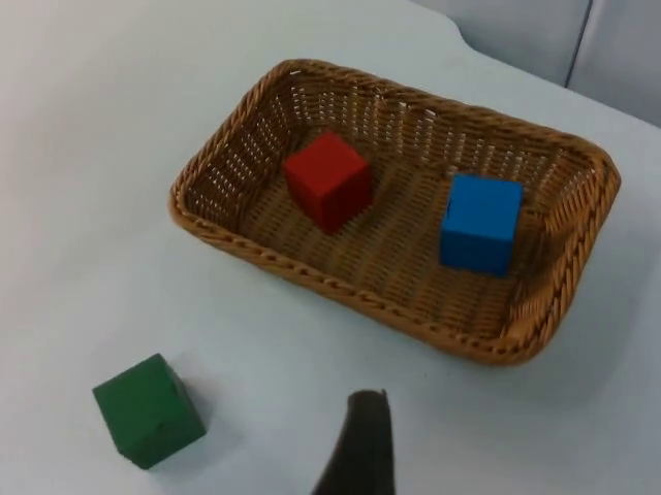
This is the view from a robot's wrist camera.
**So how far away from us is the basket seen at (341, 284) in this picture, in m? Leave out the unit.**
0.422

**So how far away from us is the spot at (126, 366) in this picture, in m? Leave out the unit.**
0.477

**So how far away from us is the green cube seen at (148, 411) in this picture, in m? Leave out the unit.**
0.405

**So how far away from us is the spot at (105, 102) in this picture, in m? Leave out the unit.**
0.631

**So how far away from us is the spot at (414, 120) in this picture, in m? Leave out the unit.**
0.512

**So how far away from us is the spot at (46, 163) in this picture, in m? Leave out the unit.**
0.595

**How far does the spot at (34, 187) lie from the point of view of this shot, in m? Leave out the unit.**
0.581

